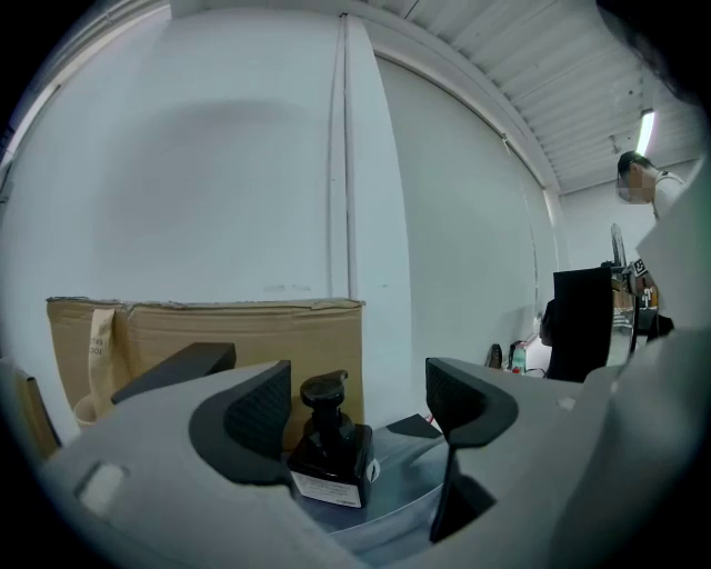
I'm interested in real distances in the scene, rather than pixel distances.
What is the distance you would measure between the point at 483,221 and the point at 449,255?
0.410 m

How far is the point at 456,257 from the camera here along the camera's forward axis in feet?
2.045

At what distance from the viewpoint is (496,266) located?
76.5 centimetres

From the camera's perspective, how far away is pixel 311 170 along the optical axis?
23.9cm

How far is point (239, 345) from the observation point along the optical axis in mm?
160

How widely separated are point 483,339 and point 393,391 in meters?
0.732

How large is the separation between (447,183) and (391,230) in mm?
649

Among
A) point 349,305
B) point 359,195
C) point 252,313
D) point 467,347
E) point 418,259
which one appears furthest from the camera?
point 467,347

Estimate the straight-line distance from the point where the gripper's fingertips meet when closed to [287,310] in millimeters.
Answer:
113

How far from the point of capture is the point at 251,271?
0.204m

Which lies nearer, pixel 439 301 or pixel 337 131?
pixel 337 131

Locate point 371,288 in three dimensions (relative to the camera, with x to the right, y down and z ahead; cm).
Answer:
(2.2, 0.9, 23.4)

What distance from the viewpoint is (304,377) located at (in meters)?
0.184

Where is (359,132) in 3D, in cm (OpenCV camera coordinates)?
(0.6, -26.5, 24.1)

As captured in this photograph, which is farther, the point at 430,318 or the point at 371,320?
the point at 430,318

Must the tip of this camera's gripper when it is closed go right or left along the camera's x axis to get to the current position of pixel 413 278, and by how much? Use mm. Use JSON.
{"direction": "right", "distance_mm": 178}

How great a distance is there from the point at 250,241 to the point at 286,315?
117 millimetres

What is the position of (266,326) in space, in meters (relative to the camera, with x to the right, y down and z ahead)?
(-0.101, 0.050, 0.172)

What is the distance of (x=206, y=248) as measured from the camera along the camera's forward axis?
186mm

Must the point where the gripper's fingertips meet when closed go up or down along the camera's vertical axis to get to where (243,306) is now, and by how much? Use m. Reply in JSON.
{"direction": "up", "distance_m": 0.026}

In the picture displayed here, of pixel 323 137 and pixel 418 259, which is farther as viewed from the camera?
pixel 418 259

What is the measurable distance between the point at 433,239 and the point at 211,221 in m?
0.633

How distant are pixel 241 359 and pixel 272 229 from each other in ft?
0.566

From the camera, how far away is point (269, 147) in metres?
0.218

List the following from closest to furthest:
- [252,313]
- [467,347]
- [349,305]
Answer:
[252,313] → [349,305] → [467,347]

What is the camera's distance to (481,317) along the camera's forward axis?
682mm

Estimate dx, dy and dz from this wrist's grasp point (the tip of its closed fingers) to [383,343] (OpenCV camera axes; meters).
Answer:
(0.033, 0.039, 0.127)
